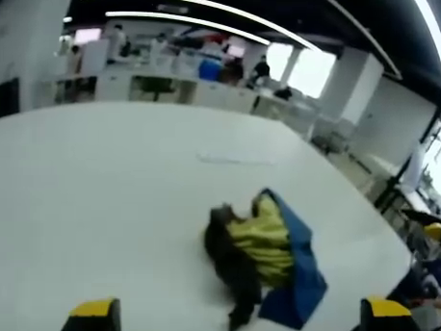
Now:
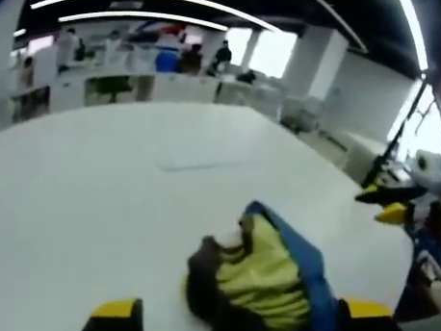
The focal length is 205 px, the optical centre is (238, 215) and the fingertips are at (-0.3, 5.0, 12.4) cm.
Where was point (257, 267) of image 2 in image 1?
[258, 225]
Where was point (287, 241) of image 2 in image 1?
[283, 213]
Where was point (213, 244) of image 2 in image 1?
[230, 212]
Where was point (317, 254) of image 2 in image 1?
[307, 230]
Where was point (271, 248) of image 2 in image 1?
[270, 215]
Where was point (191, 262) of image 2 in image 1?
[212, 212]
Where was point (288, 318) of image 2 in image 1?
[275, 268]
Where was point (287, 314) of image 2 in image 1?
[275, 264]
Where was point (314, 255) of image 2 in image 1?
[304, 229]
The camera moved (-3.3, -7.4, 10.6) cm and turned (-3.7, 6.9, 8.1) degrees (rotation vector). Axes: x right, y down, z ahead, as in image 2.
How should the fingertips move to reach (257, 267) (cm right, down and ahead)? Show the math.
In image 1: (258, 225)
Lens distortion: small
Corrected for the turn = (258, 225) rotated by (3.7, -6.9, -8.1) degrees = (234, 211)
Shift in y = 211 − 267 = -56 px
Pixels from centre = 211 − 215 = -4 px
Depth = (focal length × move down − pixels from centre × move ahead) / shift = (205 × (-7.4) − (-4) × 10.6) / (-56) = (-1517 − (-42.4)) / (-56) = -1474.6 / (-56) = 26.3 cm
Right of the camera = (x − centre x) × depth / focal length = (257 − 238) × 26.3 / 205 = 2.4 cm
Down from the camera = (y − centre y) × depth / focal length = (267 − 215) × 26.3 / 205 = 6.7 cm
From the fingertips = (right, down, depth) − fingertips = (2.4, 6.7, 26.3) − (-0.3, 5.0, 12.4) = (2.7, 1.7, 13.9) cm
Is that point where the fingertips would close? no
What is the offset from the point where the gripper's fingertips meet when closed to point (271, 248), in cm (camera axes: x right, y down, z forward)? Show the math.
In image 1: (270, 215)
Lens distortion: small
Corrected for the turn = (270, 215) rotated by (3.7, -6.9, -8.1) degrees = (244, 199)
Shift in y = 199 − 248 = -49 px
Pixels from centre = 199 − 215 = -16 px
Depth = (focal length × move down − pixels from centre × move ahead) / shift = (205 × (-7.4) − (-16) × 10.6) / (-49) = (-1517 − (-169.6)) / (-49) = -1347.4 / (-49) = 27.5 cm
Right of the camera = (x − centre x) × depth / focal length = (271 − 238) × 27.5 / 205 = 4.4 cm
Down from the camera = (y − centre y) × depth / focal length = (248 − 215) × 27.5 / 205 = 4.4 cm
From the fingertips = (right, down, depth) − fingertips = (4.4, 4.4, 27.5) − (-0.3, 5.0, 12.4) = (4.7, -0.6, 15.1) cm
Is that point where the fingertips would close? no
